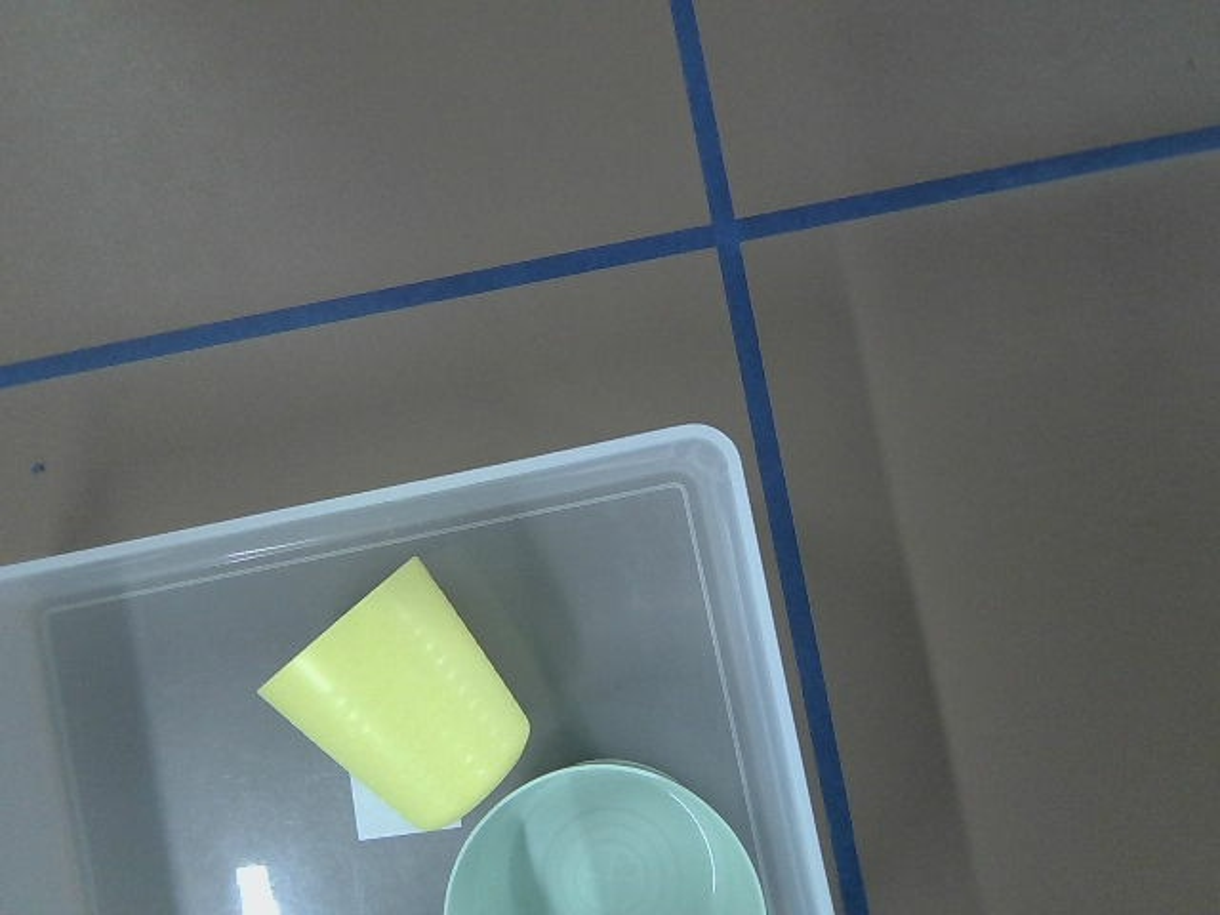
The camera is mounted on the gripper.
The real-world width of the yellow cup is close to 3.5 inches.
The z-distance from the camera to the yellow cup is 12.6 inches.
